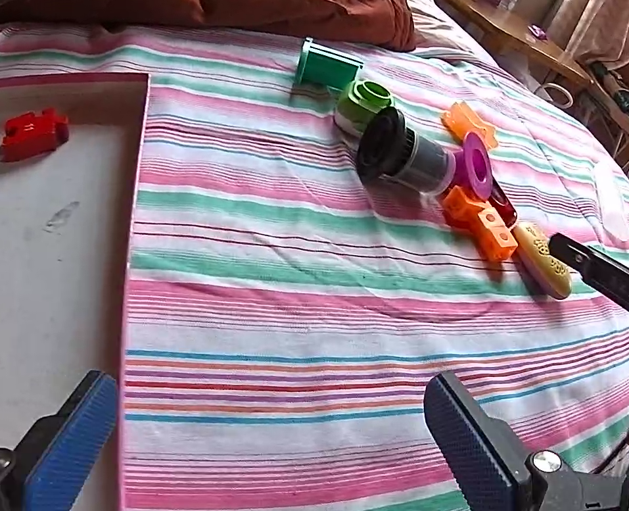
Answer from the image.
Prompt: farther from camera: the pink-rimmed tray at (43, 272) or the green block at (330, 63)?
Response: green block

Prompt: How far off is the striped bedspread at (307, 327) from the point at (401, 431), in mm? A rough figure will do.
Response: 74

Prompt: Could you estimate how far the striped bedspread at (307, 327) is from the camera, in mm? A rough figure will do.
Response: 209

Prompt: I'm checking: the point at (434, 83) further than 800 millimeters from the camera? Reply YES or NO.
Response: NO

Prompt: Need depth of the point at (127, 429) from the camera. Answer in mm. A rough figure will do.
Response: 146

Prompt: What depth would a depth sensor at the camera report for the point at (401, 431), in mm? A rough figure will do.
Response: 188

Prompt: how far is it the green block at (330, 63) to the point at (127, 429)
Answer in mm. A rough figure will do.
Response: 343

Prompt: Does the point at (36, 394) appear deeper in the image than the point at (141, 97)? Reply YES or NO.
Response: NO

